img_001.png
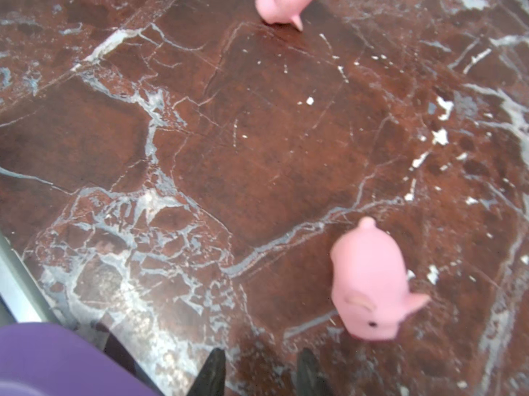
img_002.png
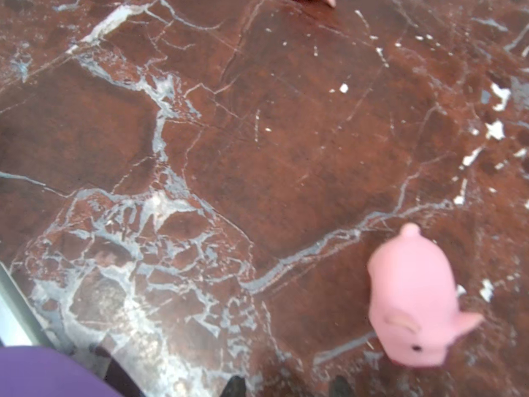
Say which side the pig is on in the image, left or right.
right
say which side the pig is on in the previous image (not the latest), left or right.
right
